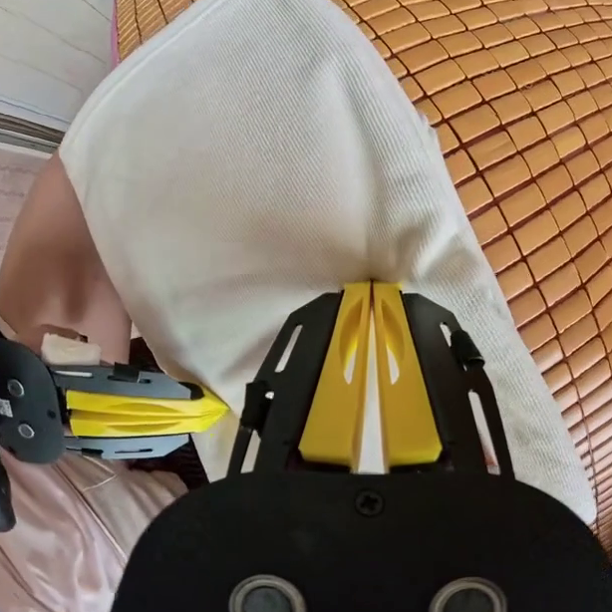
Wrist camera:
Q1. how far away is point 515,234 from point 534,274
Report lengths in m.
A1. It comes to 0.03 metres.

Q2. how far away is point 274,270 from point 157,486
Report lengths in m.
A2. It comes to 0.35 metres.

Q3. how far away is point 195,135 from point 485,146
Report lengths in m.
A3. It comes to 0.19 metres.

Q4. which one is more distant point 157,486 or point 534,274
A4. Point 157,486 is farther.

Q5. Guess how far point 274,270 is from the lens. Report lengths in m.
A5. Somewhere near 0.15 metres.

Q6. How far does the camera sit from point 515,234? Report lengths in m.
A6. Somewhere near 0.15 metres.

